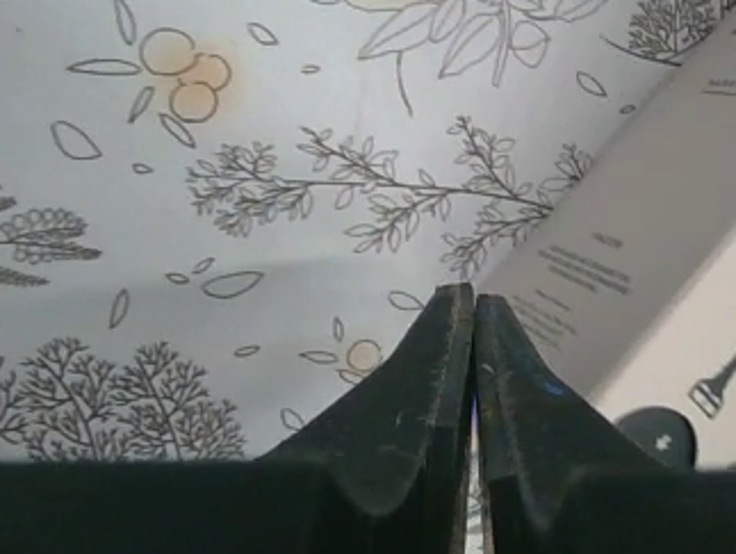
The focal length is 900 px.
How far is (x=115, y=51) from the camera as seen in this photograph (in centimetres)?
16.2

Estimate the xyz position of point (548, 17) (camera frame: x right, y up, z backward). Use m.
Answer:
(0.038, 0.055, -0.184)

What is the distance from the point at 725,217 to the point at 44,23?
0.122 meters

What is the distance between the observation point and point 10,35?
0.156 metres

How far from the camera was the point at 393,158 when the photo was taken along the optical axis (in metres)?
0.182

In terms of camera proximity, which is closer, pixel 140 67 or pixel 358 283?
pixel 140 67

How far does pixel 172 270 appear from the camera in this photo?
174mm

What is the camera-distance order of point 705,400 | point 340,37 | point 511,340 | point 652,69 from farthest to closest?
point 652,69, point 340,37, point 705,400, point 511,340

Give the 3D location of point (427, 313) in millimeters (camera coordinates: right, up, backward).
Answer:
(9, -5, -131)

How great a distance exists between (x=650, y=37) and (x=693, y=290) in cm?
7.5

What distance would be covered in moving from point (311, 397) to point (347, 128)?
5.6 cm

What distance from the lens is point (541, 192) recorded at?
7.63 inches

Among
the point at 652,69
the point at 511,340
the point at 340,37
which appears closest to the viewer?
the point at 511,340

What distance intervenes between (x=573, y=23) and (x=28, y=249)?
117mm

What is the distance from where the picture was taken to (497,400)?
3.78 inches

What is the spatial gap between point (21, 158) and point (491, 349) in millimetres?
94

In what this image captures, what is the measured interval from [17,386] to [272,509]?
15.0 cm

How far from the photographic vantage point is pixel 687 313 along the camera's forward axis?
14.5 centimetres

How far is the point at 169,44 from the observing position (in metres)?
0.164

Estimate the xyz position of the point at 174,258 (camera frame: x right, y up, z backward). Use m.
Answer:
(-0.036, 0.004, -0.174)

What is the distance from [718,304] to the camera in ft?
0.479

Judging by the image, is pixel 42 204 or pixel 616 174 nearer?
pixel 42 204

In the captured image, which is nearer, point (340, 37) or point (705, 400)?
point (705, 400)
